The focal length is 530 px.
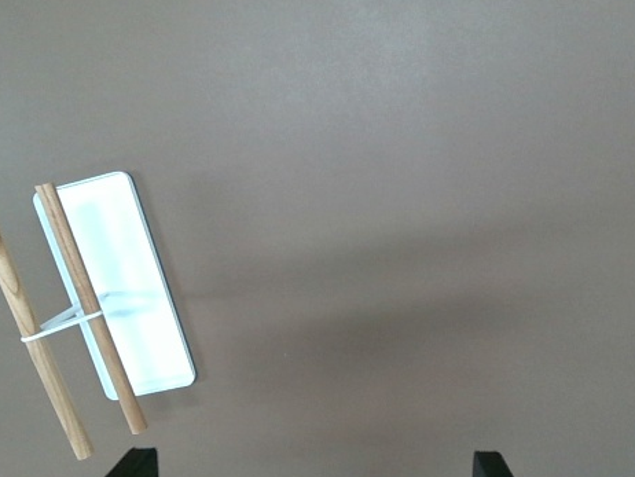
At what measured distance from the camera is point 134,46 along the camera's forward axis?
528mm

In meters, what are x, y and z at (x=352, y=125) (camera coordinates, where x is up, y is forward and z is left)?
(0.108, 0.518, -0.035)

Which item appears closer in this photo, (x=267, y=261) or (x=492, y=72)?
(x=492, y=72)

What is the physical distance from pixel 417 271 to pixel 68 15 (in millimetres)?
419

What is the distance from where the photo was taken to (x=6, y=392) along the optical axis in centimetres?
62.5

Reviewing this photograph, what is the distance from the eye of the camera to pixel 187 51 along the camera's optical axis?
0.523 metres

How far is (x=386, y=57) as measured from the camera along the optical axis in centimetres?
50.2

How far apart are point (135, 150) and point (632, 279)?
1.700 ft

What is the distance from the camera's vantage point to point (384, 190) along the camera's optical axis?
52.7cm

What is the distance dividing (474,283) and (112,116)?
0.401 m

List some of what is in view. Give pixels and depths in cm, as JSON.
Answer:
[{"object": "rack", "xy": [114, 289], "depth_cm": 57.9}]

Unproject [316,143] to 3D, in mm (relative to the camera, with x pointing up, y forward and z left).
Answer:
(92, 526, 0)

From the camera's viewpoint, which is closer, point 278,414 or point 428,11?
point 428,11

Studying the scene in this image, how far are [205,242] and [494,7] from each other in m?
0.358

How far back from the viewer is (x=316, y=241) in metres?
0.546

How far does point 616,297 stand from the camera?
1.710 feet

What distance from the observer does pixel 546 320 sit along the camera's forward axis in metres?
0.535

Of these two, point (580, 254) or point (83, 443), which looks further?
point (580, 254)
